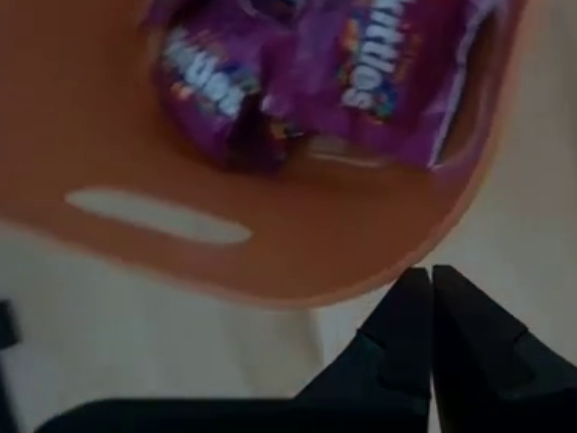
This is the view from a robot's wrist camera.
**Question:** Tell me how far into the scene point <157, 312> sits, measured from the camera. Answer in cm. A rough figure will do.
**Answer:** It's about 28 cm away.

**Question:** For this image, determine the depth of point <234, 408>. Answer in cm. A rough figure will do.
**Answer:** It's roughly 4 cm from the lens.

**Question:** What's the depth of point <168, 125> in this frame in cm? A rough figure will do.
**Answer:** It's roughly 22 cm from the lens.

